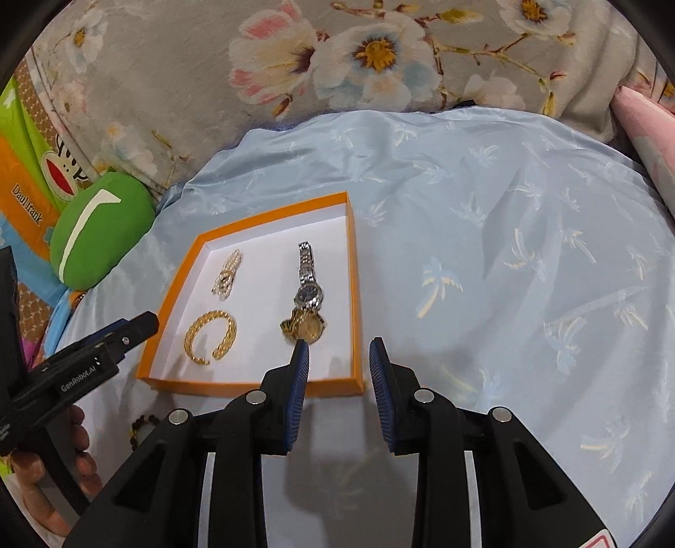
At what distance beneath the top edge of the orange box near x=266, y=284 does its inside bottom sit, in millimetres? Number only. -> 27
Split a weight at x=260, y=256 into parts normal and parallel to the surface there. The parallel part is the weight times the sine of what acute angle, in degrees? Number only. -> 1
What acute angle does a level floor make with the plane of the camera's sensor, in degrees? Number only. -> 45
